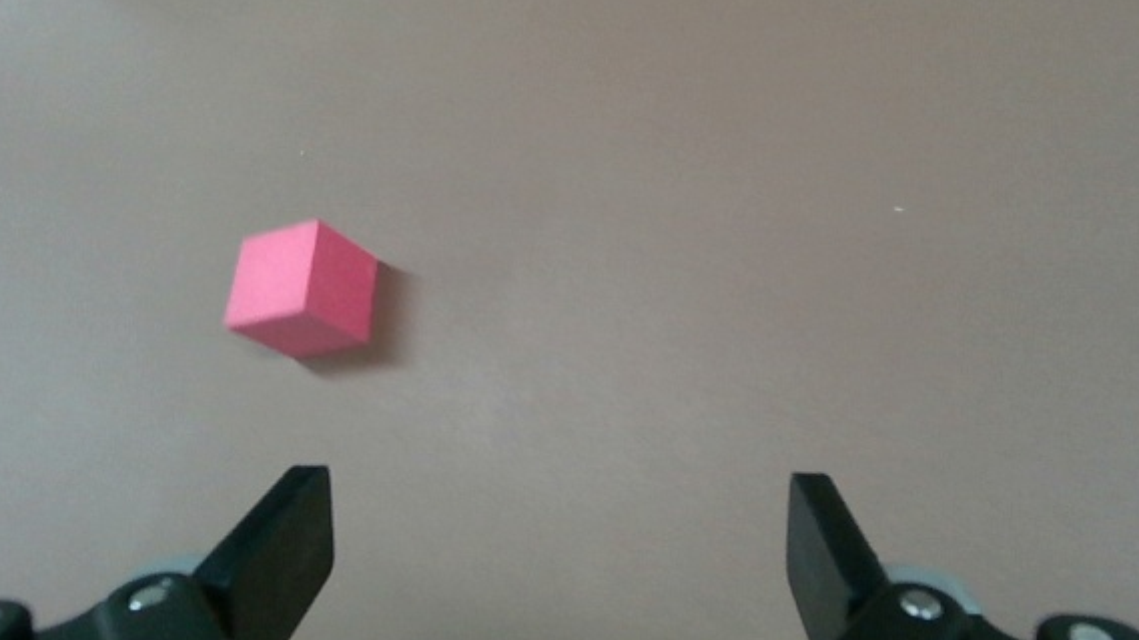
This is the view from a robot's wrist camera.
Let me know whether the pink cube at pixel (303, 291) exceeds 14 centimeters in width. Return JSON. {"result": false}
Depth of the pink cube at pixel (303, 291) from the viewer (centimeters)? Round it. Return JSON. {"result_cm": 44}
